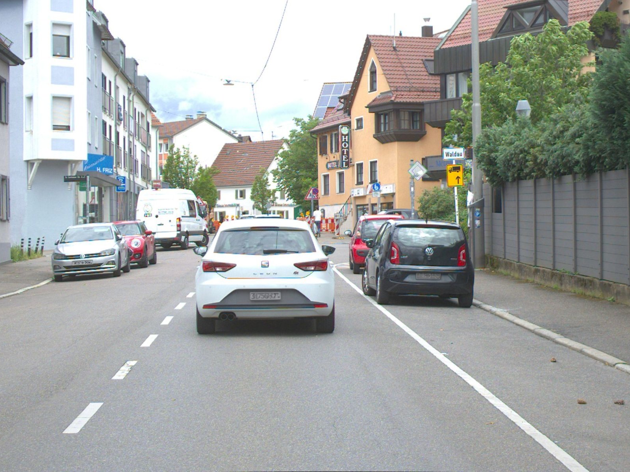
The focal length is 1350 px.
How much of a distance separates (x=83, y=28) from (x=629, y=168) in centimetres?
3997

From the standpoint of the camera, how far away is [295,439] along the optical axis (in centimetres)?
928

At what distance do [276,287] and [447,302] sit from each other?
8543mm

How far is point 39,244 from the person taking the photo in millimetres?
47050

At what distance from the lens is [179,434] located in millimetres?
9444

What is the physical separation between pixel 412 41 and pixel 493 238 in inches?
1866

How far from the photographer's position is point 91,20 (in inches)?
2272

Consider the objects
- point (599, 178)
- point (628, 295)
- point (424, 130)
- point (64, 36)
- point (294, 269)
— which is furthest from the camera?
point (424, 130)

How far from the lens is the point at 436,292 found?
2232 cm

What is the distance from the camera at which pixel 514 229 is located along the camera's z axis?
31458 mm

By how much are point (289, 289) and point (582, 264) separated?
34.3ft

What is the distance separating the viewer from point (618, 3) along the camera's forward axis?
2468 inches

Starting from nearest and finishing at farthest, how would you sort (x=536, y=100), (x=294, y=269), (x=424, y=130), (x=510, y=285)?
1. (x=294, y=269)
2. (x=510, y=285)
3. (x=536, y=100)
4. (x=424, y=130)

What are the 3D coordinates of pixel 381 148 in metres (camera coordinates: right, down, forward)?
(3.92, -5.14, 79.59)

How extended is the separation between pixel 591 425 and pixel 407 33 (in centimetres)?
7006

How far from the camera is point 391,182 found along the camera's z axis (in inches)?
2670

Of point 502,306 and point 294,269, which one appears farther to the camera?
point 502,306

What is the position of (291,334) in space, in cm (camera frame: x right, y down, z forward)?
(-29, 124, 1703)

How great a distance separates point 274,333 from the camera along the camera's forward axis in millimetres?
17155

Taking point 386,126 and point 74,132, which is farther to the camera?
point 386,126

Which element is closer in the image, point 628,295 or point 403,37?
point 628,295

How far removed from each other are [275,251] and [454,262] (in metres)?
7.05

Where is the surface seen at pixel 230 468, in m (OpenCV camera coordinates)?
(-0.51, 1.39, 8.13)
